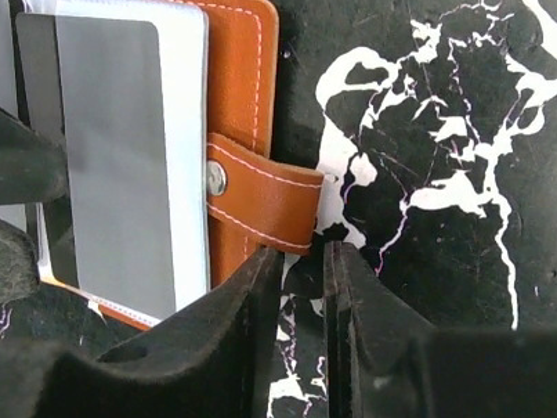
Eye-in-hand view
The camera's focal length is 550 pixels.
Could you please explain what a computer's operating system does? It manages the computer's hardware and lets other programs run and share its resources.
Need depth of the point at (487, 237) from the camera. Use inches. 5.3 in.
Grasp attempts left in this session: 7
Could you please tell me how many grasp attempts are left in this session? 7 grasp attempts
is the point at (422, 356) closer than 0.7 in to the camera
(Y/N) N.
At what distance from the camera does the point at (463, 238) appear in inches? 5.4 in.
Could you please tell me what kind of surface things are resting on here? They are on a black, marble-patterned surface with white veins.
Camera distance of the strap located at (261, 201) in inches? 5.3 in.
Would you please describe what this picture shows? Dark gripper fingers are close to a brown, wallet-like item with white stitching, a snap strap and a clear-edged grey and white insert, lying on a black surface with white veins.
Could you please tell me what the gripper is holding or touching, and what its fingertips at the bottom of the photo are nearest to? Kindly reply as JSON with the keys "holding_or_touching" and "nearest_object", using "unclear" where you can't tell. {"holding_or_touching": "unclear", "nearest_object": "brown strap with a metal snap"}
